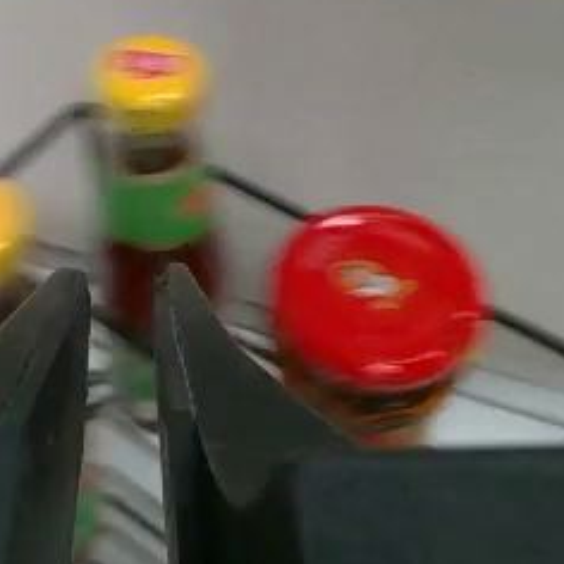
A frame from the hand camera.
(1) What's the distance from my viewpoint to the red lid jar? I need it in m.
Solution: Approx. 0.279 meters
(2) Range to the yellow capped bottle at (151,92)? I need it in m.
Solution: Approx. 0.273 meters
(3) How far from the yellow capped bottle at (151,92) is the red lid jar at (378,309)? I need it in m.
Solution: Approx. 0.093 meters
